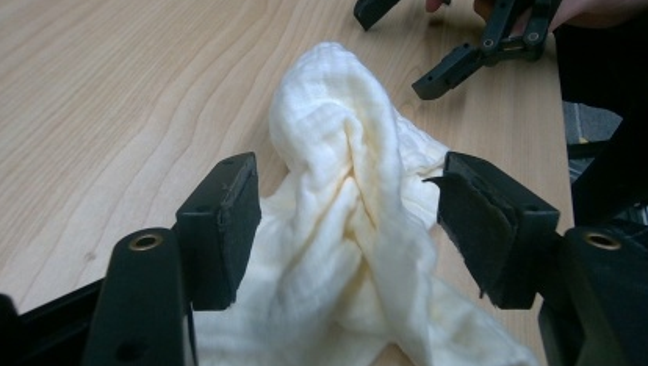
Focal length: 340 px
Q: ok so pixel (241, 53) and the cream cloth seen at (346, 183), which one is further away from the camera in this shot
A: pixel (241, 53)
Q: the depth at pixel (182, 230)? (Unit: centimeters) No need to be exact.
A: approximately 7 cm
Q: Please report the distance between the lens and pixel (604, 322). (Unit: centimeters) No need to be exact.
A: approximately 5 cm
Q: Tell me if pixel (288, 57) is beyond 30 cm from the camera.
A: no
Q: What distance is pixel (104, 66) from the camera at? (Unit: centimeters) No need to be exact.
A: approximately 20 cm
